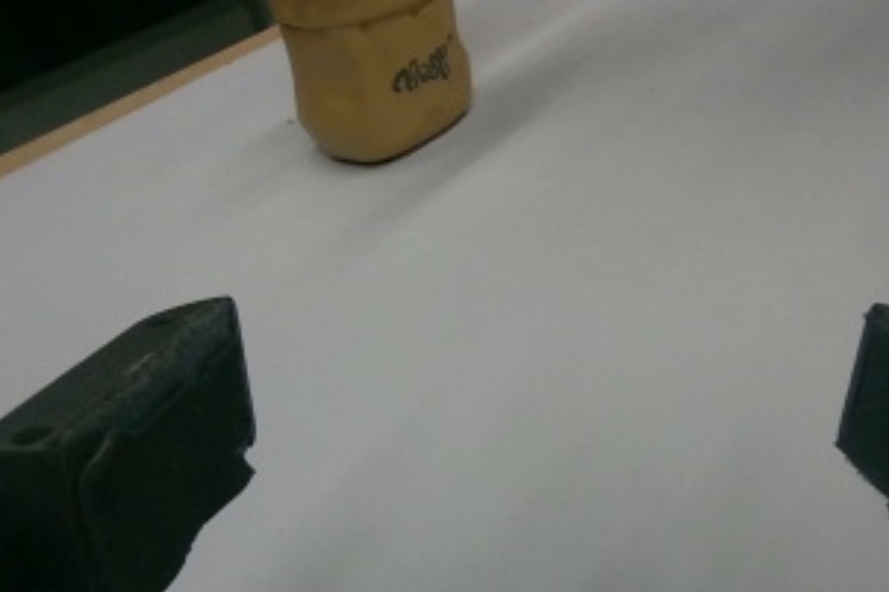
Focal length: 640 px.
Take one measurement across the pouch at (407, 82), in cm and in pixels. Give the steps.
Real size ~ 8.1 cm
Endpoints: (295, 82), (472, 82)
Apparent size = 472 - 295 = 177 px
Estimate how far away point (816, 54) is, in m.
0.310
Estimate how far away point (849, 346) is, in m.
0.179
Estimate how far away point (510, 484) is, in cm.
16.3
